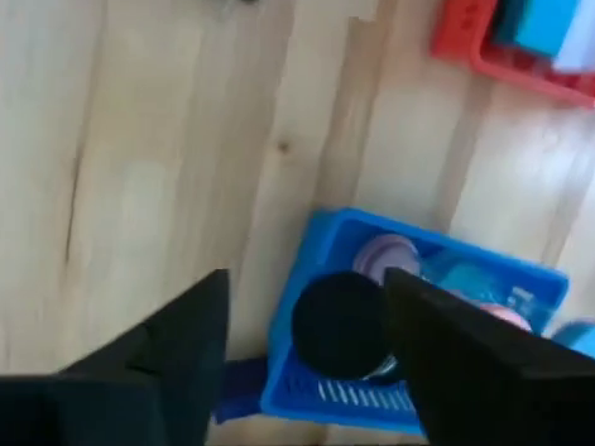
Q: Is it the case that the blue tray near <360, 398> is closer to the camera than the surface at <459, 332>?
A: No.
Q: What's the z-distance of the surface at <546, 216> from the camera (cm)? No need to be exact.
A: The surface at <546, 216> appears at a camera distance of 30 centimeters.
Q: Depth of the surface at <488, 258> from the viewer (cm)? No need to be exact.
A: The surface at <488, 258> appears at a camera distance of 23 centimeters.
